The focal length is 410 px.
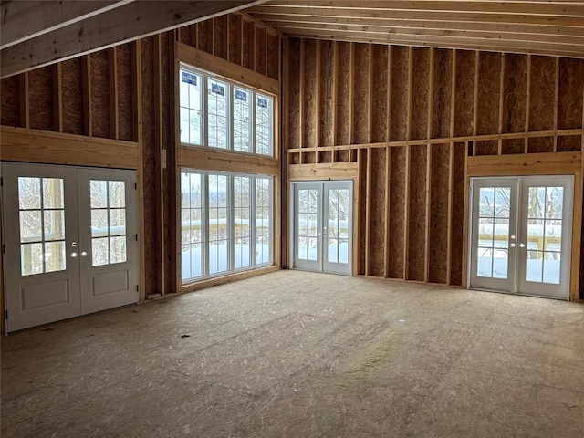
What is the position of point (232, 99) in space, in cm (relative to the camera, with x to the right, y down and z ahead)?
(-118, -235, 805)

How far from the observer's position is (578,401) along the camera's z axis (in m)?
3.30

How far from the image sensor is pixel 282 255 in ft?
31.7

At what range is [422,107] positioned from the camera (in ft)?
26.2

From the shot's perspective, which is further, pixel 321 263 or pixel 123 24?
pixel 321 263

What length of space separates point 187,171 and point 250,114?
7.32 ft

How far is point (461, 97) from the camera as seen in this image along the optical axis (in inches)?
299

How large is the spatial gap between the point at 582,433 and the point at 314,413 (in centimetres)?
187

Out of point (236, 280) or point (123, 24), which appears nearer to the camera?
point (123, 24)

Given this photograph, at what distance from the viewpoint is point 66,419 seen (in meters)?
3.01

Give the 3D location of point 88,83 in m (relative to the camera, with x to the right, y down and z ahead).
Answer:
(-2.82, -1.88, 5.67)

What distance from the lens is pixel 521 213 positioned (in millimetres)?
7043

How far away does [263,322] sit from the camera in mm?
5391

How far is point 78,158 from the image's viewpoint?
18.2ft

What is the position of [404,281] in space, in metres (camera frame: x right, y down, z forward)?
(2.24, 1.25, 8.13)

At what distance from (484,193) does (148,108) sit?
19.7ft

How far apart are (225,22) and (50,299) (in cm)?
567

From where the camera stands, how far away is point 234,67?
7957mm

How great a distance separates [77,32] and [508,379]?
476 cm

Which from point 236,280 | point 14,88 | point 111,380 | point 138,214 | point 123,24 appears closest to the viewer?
point 123,24

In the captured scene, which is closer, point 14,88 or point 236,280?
point 14,88

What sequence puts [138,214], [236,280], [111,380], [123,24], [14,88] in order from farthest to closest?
[236,280], [138,214], [14,88], [111,380], [123,24]

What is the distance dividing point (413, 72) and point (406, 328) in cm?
520
